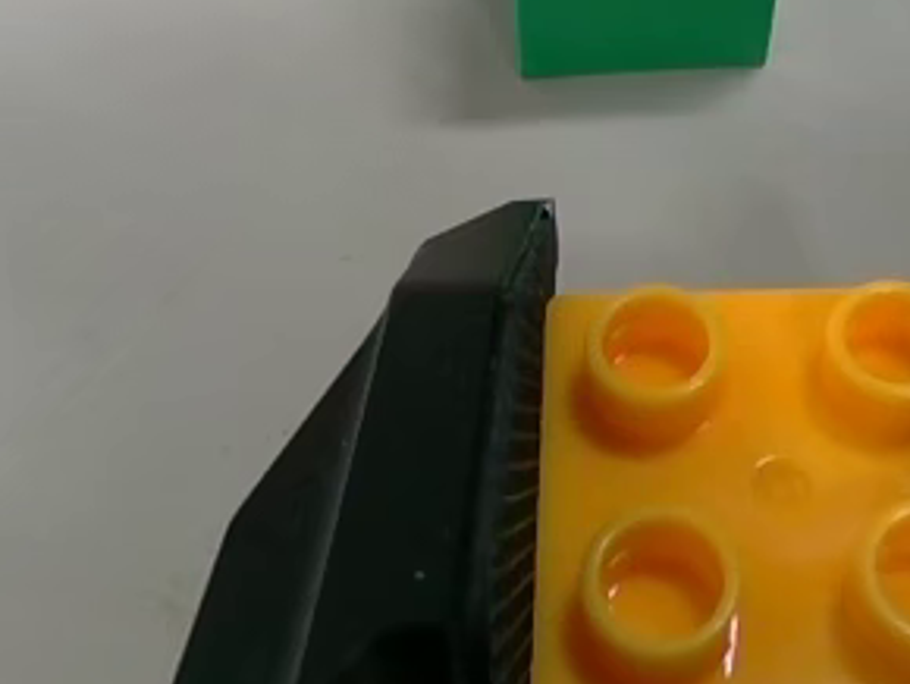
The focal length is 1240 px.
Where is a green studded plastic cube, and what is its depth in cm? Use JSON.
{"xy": [629, 10], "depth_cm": 14.3}
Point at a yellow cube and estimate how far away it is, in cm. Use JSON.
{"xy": [804, 679], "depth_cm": 7.3}
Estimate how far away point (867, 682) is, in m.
0.073
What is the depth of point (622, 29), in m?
0.146
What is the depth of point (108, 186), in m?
0.135
